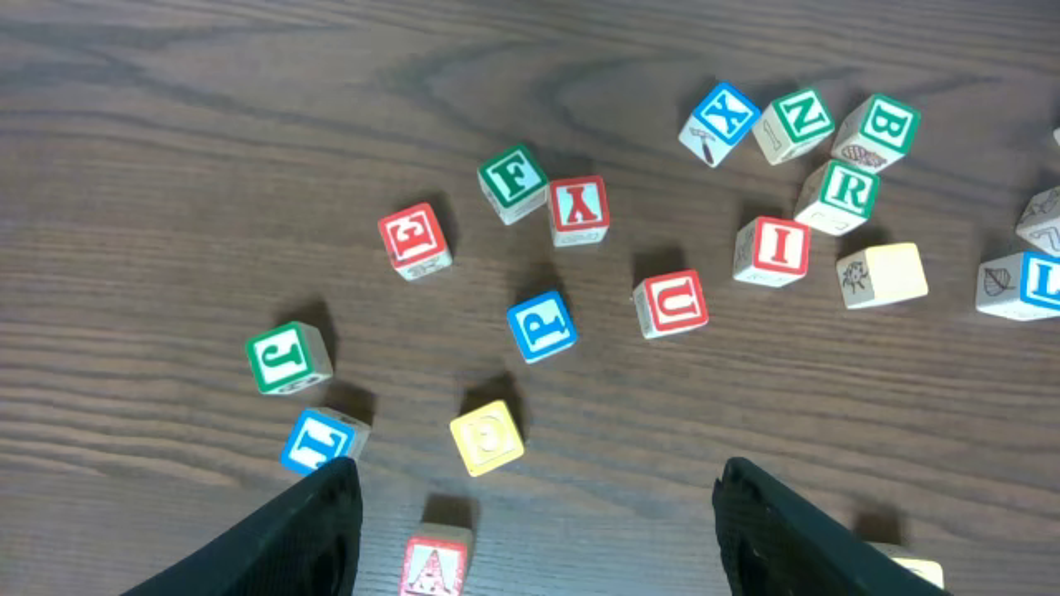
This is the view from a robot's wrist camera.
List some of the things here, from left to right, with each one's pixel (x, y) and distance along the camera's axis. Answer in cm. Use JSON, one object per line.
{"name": "green letter cube", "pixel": [290, 358], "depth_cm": 27.9}
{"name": "blue letter cube", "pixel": [322, 434], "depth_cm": 27.2}
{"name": "red letter cube", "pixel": [414, 242], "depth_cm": 29.1}
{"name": "red letter cube", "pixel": [436, 558], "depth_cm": 26.3}
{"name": "yellow letter cube", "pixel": [487, 437], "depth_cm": 27.4}
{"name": "green letter cube", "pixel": [514, 182], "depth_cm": 29.8}
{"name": "blue letter cube", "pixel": [542, 326], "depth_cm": 28.4}
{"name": "red letter cube", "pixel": [578, 211], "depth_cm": 29.6}
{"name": "red letter cube", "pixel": [673, 303], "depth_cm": 28.7}
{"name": "blue letter cube", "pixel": [717, 124], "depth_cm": 30.7}
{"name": "red letter cube", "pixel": [769, 252], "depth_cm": 29.3}
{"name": "green letter cube", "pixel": [790, 126], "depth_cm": 30.7}
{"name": "green letter cube", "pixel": [837, 197], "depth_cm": 29.9}
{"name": "green letter cube", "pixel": [876, 134], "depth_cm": 30.6}
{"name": "yellow letter cube", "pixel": [881, 275], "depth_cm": 29.1}
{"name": "blue letter cube", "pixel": [1024, 285], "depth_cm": 29.2}

